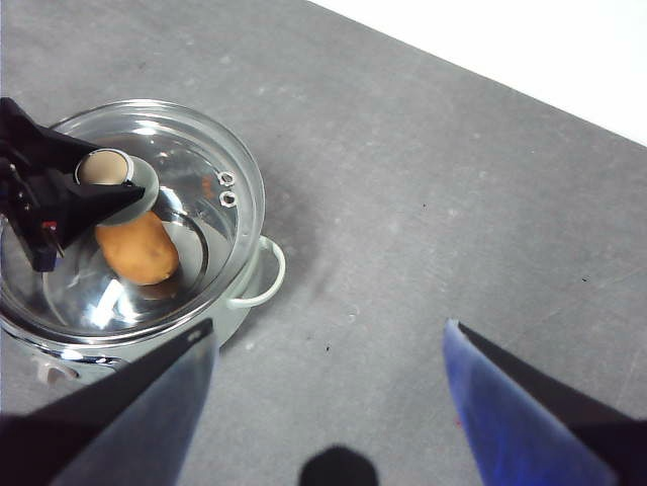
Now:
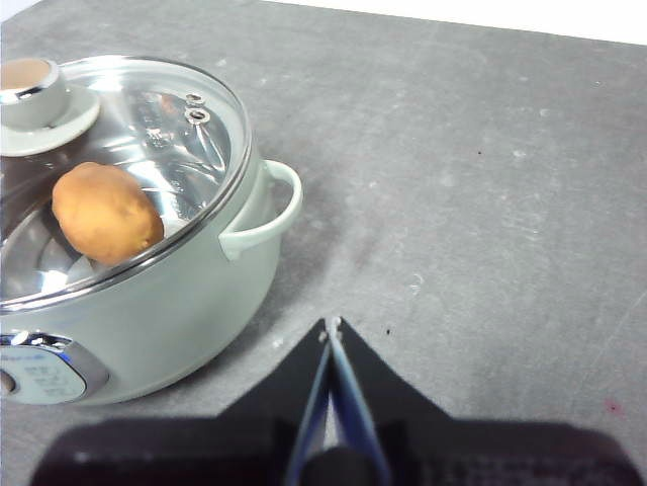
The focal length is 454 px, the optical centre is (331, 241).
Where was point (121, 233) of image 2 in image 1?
[151, 268]
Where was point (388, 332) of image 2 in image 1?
[327, 349]
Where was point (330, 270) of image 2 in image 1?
[294, 292]
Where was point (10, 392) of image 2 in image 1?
[74, 378]
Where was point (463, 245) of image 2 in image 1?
[393, 287]
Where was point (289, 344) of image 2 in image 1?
[258, 348]
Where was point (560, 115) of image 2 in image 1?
[494, 181]
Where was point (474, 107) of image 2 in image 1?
[431, 158]
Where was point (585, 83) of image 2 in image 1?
[523, 151]
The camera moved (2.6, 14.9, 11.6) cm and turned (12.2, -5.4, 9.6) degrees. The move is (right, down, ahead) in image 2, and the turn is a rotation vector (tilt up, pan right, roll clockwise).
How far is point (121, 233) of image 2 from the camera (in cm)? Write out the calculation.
Same point in image 1: (151, 268)
Lens distortion: small
Without the rotation = (151, 268) rotated by (-12.2, 5.4, -9.6) degrees = (208, 392)
Shift in y = 392 − 233 = 159 px
Pixels from centre = 392 − 241 = 151 px
Depth = (focal length × move down − pixels from centre × move ahead) / shift = (454 × 14.9 − 151 × 11.6) / 159 = (6764.6 − 1751.6) / 159 = 5013 / 159 = 31.5 cm
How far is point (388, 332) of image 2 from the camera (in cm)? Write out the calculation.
Same point in image 1: (327, 349)
Lens distortion: small
Without the rotation = (327, 349) rotated by (-12.2, 5.4, -9.6) degrees = (399, 454)
Shift in y = 454 − 332 = 122 px
Pixels from centre = 454 − 241 = 213 px
Depth = (focal length × move down − pixels from centre × move ahead) / shift = (454 × 14.9 − 213 × 11.6) / 122 = (6764.6 − 2470.8) / 122 = 4293.8 / 122 = 35.2 cm
